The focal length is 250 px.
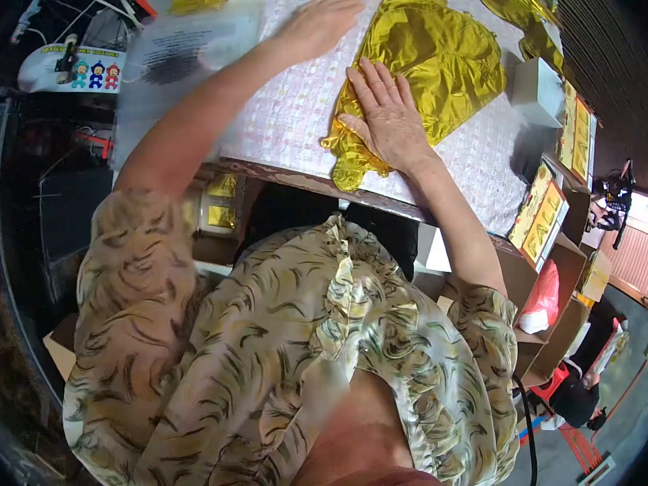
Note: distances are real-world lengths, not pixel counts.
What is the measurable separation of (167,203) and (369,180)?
267 mm

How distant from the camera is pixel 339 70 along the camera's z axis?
1.007 feet

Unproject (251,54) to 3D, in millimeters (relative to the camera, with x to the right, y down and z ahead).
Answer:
(-83, -220, 222)

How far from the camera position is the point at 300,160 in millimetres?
335

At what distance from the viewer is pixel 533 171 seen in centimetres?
35.2

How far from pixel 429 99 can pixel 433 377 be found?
38.2cm

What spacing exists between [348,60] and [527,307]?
3.498ft

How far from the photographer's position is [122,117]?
0.261 meters

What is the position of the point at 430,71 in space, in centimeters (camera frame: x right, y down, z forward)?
(17.5, -27.8, 30.8)

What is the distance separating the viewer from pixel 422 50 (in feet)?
0.983

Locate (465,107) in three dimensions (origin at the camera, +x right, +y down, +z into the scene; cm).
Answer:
(24.0, -22.6, 32.7)

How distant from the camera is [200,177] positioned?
12.49 inches

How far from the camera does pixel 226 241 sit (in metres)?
1.062

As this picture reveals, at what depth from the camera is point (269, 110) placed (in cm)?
31.5

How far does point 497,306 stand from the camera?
27.6 centimetres
